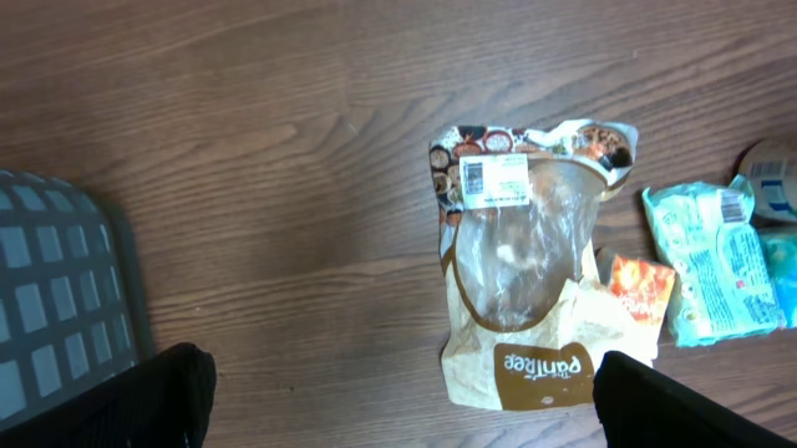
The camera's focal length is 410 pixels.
If you guide a person facing the camera toward the packet near (724, 306) by clock directions, with 12 straight ahead, is it closer to 9 o'clock or 3 o'clock?

9 o'clock

If the goal is to get the packet near (724, 306) farther from the photo's vertical midline, should I tap its left or right side?

Left

